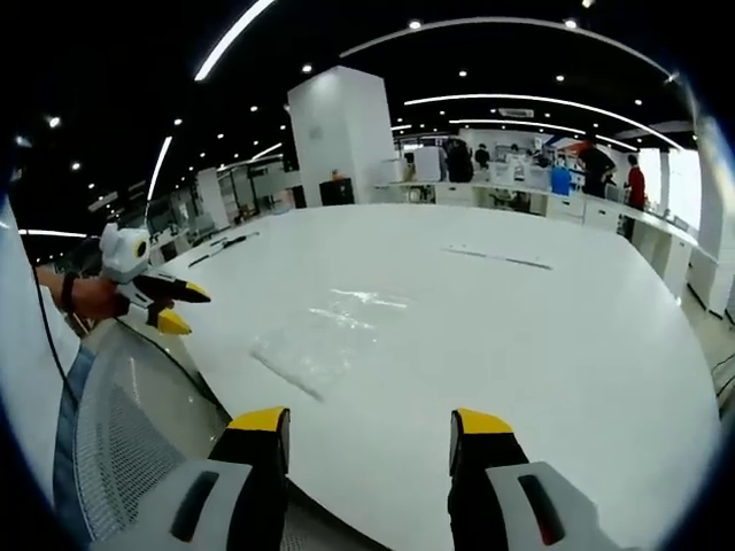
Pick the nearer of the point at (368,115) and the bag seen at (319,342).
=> The bag seen at (319,342).
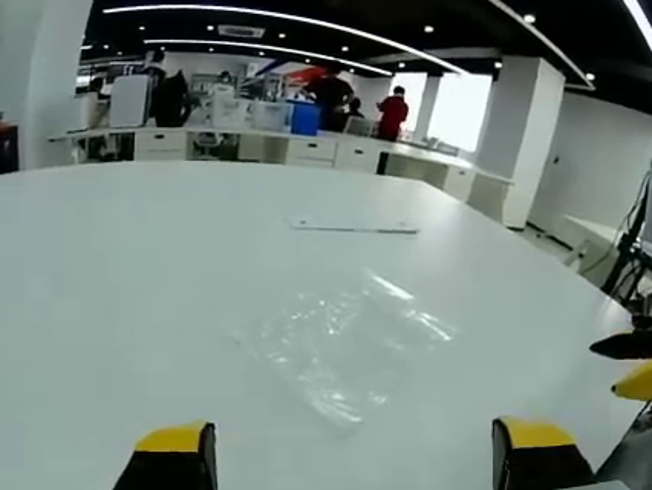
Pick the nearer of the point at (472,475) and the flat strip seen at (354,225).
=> The point at (472,475).
